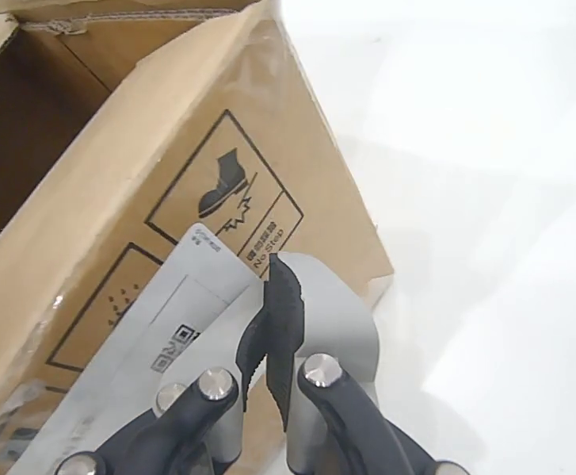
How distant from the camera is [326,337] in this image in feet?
0.297

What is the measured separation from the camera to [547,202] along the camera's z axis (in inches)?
7.94

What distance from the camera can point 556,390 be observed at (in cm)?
16.1

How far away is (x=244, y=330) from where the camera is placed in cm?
10.1

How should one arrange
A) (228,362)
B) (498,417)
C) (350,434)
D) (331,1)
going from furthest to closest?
(331,1)
(498,417)
(228,362)
(350,434)

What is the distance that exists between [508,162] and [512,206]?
2.9 centimetres

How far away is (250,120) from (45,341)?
0.082 metres

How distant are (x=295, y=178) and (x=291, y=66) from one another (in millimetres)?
35

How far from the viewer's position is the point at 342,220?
16.4cm

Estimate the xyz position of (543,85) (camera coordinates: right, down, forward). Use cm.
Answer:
(15.1, -9.0, 23.4)

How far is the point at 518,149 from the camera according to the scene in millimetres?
223

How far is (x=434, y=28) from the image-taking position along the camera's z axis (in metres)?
0.294

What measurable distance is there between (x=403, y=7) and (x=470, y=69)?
0.096 metres

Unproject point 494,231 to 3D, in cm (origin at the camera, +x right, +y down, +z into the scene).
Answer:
(10.9, -0.3, 20.6)

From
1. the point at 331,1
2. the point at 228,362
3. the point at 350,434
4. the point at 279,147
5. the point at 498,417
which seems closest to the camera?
the point at 350,434

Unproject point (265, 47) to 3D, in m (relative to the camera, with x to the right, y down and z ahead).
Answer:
(-0.007, -0.053, 0.113)

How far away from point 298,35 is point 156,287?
0.322m

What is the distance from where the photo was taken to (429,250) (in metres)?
0.216

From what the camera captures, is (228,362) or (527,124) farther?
(527,124)

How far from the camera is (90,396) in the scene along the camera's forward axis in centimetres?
10.4

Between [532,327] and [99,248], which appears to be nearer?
[99,248]

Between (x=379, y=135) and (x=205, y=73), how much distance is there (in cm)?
18.6

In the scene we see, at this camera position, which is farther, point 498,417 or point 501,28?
point 501,28
